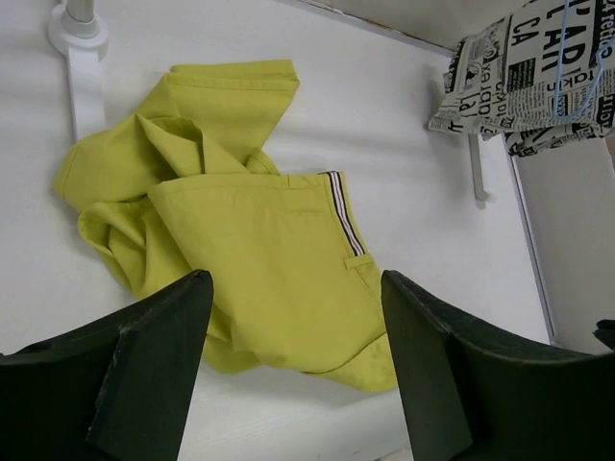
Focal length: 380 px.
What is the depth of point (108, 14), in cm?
45.7
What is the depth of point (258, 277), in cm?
39.1
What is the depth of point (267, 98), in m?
0.536
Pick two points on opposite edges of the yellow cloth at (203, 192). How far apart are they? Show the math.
True span ~ 35.0 cm
Edges: (155, 87), (284, 367)
Apparent span = sqrt((284 - 155)**2 + (367 - 87)**2) = 308 px
